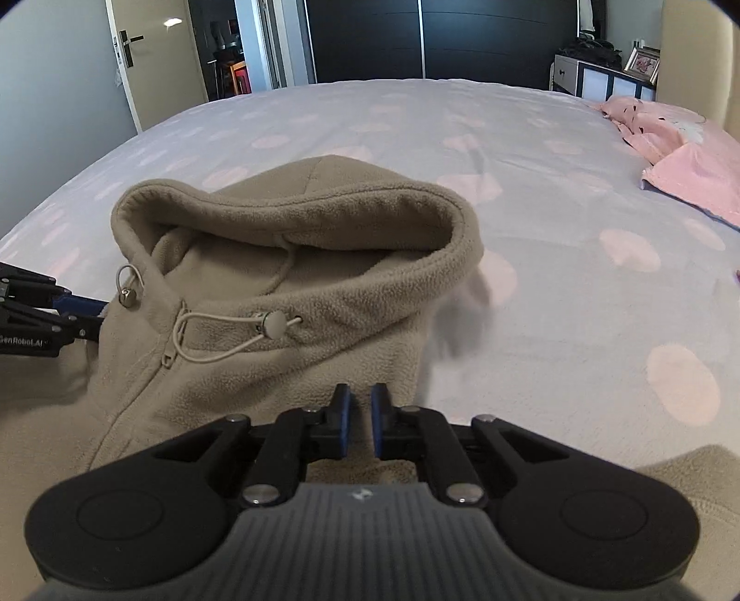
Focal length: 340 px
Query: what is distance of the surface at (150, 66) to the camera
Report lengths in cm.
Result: The camera is 145 cm from the surface at (150, 66).
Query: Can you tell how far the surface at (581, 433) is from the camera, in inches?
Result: Close to 6 in.
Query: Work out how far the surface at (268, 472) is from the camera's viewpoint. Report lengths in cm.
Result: 6 cm, roughly.
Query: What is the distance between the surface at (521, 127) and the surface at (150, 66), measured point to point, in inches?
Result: About 87 in.
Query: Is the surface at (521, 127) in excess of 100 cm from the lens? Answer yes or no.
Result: No
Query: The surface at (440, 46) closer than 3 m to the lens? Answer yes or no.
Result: Yes
